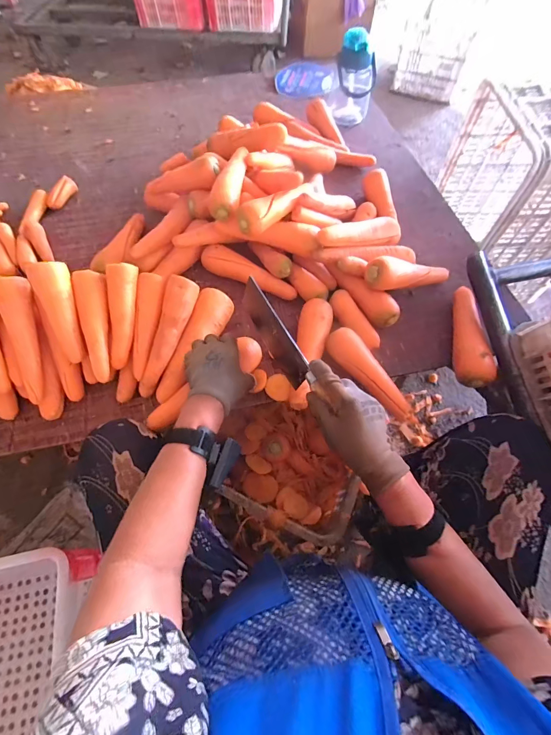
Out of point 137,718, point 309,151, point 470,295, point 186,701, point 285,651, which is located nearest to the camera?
point 137,718

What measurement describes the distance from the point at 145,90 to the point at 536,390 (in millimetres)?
1296

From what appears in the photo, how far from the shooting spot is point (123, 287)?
0.532 metres

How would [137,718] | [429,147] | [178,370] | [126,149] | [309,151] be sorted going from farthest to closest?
[429,147] → [126,149] → [309,151] → [178,370] → [137,718]

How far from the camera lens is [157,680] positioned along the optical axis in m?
0.218

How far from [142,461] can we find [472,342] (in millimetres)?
563

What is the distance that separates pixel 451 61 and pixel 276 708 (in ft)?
7.027

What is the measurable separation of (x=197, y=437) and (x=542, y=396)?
51.8 centimetres

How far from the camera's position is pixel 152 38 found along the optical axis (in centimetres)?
168.5

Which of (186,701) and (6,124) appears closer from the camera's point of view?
(186,701)

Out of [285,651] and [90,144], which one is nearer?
[285,651]

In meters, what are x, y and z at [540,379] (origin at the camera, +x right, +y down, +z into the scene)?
(0.408, 0.019, 0.505)

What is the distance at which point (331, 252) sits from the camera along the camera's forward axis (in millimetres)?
632

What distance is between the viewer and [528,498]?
1.332 ft

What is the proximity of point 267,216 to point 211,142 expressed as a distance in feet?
1.073

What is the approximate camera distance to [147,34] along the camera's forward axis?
167.4 centimetres

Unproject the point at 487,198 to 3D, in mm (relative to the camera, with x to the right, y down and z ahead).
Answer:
(666, -533, 1033)

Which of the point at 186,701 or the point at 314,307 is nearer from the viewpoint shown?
the point at 186,701

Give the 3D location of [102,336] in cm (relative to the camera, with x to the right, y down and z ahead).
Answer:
(-27.7, -5.0, 52.7)

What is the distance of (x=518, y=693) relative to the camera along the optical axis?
22.4cm

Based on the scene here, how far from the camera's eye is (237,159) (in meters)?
0.625

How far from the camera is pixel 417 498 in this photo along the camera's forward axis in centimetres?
38.2

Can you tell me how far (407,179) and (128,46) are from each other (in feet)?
6.076
